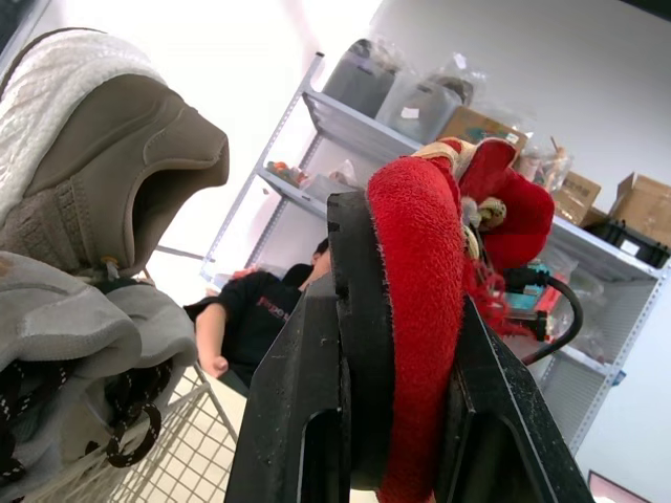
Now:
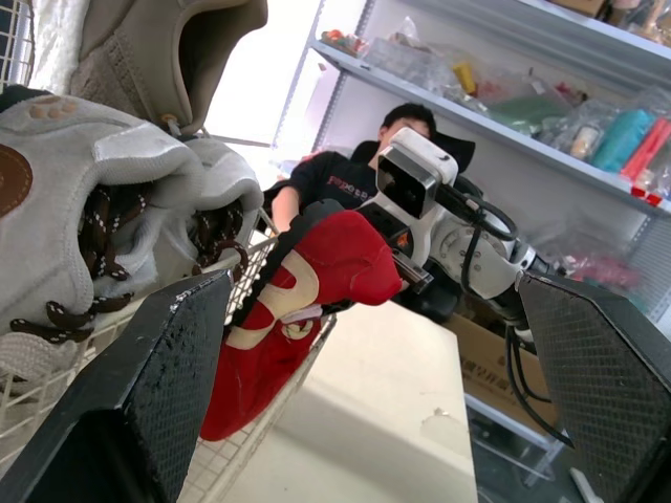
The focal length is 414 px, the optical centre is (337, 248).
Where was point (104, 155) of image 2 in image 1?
[31, 330]
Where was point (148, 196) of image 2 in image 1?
[71, 367]
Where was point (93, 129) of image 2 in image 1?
[25, 297]
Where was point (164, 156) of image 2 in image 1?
[100, 333]
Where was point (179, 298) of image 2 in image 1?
on the gripper
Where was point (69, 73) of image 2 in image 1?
[8, 207]
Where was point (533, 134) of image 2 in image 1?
hidden
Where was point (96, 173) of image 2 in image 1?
[16, 350]
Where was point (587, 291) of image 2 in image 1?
on the gripper
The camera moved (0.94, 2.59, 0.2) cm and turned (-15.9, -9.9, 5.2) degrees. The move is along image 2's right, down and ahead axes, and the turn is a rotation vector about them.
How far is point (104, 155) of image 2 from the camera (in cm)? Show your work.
In image 1: (31, 330)
Lens distortion: small
With the camera's turn undone = (31, 330) rotated by (15.9, 9.9, -5.2) degrees = (138, 233)
Shift in y = 233 - 155 = 78 px
Pixels from centre = 233 - 248 = -15 px
Depth = (focal length × move down - pixels from centre × move ahead) / shift = (414 × 2.59 - (-15) × 0.2) / 78 = (1072.26 - (-3)) / 78 = 1075.26 / 78 = 13.8 cm
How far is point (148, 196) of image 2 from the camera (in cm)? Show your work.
In image 1: (71, 367)
Lens distortion: small
With the camera's turn undone = (71, 367) rotated by (15.9, 9.9, -5.2) degrees = (177, 262)
Shift in y = 262 - 196 = 66 px
Pixels from centre = 262 - 248 = 14 px
Depth = (focal length × move down - pixels from centre × move ahead) / shift = (414 × 2.59 - 14 × 0.2) / 66 = (1072.26 - 2.8) / 66 = 1069.46 / 66 = 16.2 cm
